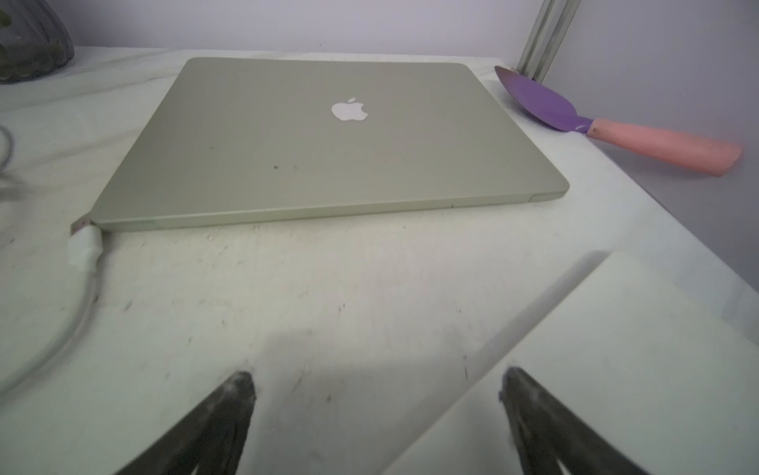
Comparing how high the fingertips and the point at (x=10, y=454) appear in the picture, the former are higher.
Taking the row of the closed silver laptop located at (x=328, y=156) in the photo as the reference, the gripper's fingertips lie below it.
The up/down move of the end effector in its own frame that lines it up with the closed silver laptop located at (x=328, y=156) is 0.048 m up.
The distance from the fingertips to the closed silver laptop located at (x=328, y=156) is 0.148 m.
